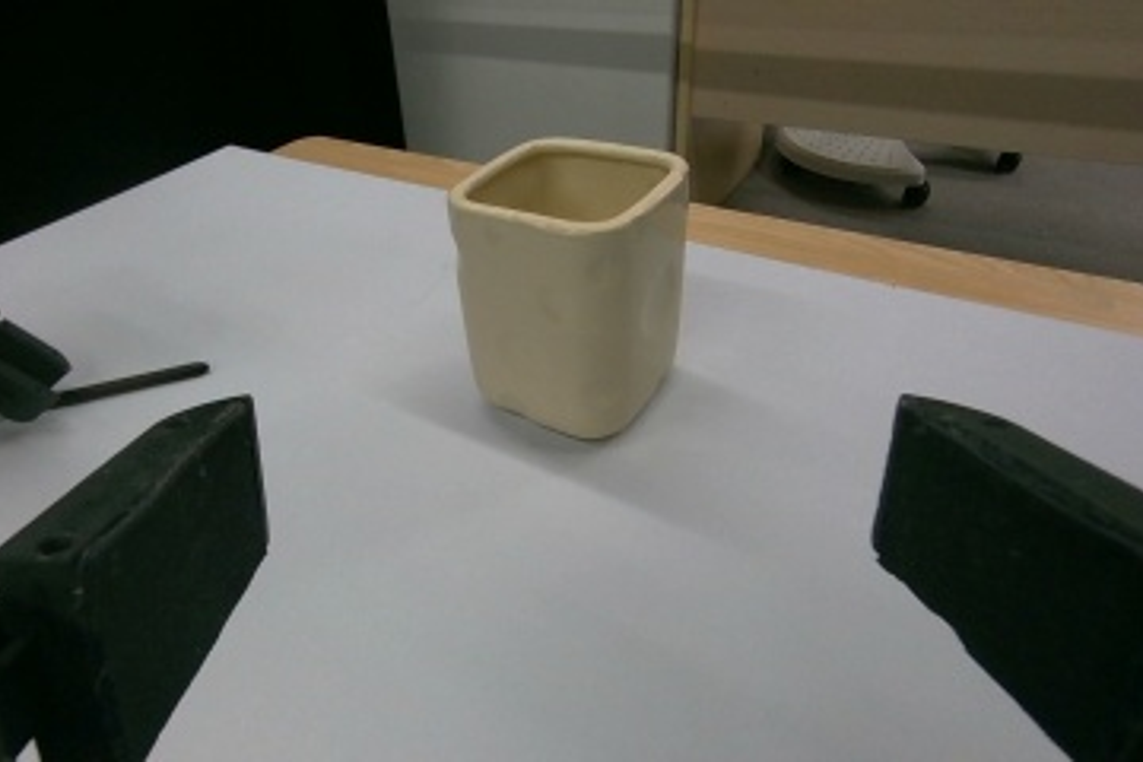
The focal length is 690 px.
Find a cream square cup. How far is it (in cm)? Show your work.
Pixel: (566, 182)
Endpoints: (555, 425), (571, 140)
Size in pixels = √((571 − 555)² + (425 − 140)²) = 285 px
Actual size ≈ 12.8 cm
Depth = focal length × actual size / size in pixels = 690 × 12.8 / 285 = 31.0 cm
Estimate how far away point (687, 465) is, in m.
0.295
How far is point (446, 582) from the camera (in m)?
0.259
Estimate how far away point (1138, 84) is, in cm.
105.3
